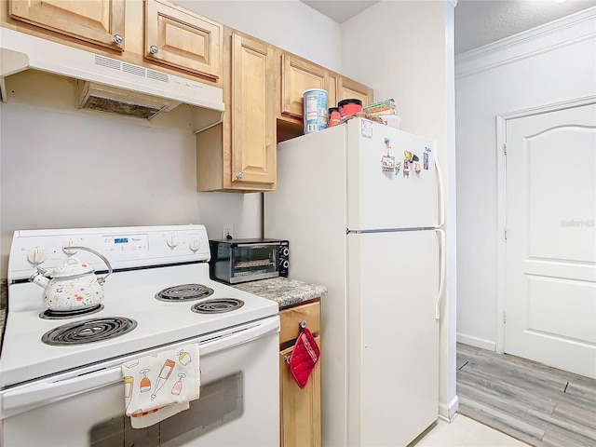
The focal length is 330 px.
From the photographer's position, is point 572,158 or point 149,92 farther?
point 572,158

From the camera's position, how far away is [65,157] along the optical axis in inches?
57.6

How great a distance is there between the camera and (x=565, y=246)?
2631mm

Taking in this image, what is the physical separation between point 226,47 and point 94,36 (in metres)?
0.57

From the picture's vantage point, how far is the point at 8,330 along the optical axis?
0.97m

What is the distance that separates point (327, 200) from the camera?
164 cm

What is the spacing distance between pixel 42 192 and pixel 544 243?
11.1 feet

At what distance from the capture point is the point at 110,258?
55.1 inches

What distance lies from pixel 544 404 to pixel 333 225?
1929 mm

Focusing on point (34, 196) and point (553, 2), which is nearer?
point (34, 196)

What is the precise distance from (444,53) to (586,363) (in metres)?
2.54

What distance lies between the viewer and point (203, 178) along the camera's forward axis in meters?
1.78

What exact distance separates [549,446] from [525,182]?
6.38ft

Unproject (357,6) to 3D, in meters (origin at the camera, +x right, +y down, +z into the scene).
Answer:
(0.43, -1.59, 2.45)

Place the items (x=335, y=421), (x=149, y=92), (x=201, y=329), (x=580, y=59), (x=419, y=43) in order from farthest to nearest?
(x=580, y=59) → (x=419, y=43) → (x=335, y=421) → (x=149, y=92) → (x=201, y=329)

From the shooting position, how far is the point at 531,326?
9.28 ft

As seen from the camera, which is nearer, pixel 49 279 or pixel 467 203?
pixel 49 279

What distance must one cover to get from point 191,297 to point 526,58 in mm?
3225

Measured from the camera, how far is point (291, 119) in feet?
6.23

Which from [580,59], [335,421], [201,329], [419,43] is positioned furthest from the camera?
[580,59]

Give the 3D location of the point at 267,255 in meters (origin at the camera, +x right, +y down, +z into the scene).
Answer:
(-0.16, 0.17, 1.78)

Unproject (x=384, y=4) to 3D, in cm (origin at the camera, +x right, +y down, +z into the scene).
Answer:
(61, -156, 237)

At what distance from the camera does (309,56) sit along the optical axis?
8.00 ft
